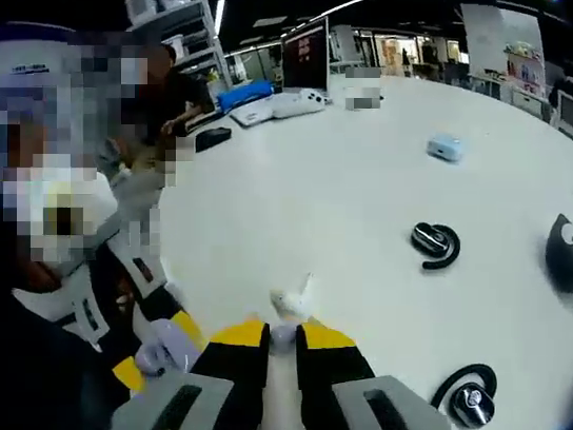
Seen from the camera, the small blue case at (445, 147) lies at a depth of 22.0 cm.
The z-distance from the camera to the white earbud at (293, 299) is 13.3 cm.
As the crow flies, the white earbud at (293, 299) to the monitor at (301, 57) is 72.0 cm.
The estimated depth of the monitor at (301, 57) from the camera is 58.4 cm.
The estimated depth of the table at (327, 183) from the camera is 23.9 cm.
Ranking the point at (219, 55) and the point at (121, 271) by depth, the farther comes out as the point at (219, 55).
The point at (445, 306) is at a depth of 10.5 cm.
